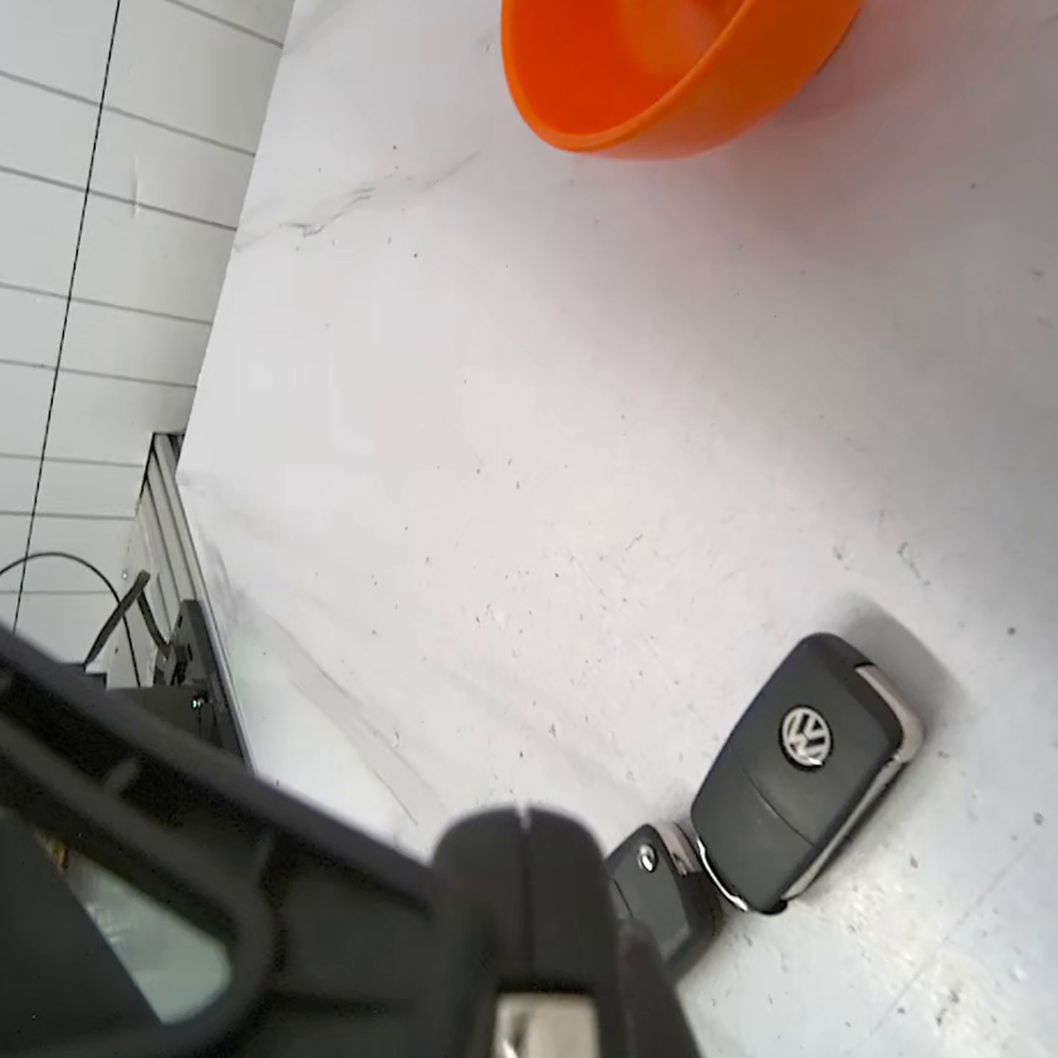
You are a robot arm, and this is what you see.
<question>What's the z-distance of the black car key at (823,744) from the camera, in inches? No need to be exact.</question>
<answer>Maybe 8 in.</answer>
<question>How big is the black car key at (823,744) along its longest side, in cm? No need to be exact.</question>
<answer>About 7 cm, I think.</answer>
